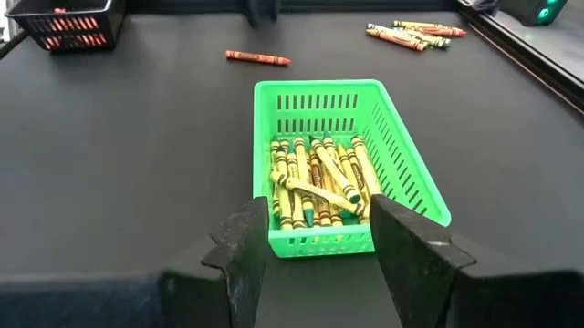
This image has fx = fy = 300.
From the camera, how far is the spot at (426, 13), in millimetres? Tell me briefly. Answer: 533 millimetres from the camera.
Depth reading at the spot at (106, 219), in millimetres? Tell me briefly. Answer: Estimated at 228 millimetres.
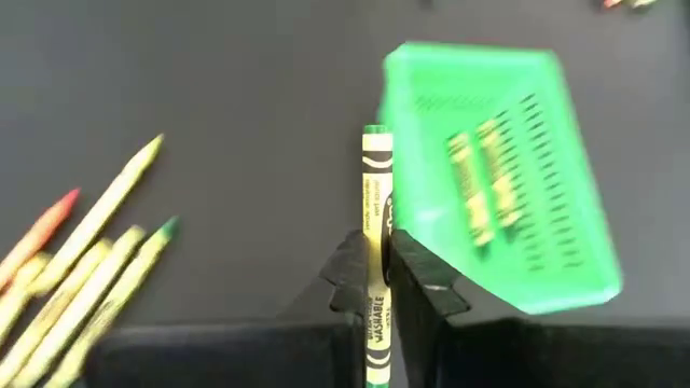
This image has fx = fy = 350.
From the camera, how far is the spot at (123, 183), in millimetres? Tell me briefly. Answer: 194 millimetres from the camera.
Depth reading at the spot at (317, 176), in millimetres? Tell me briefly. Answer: Estimated at 230 millimetres.
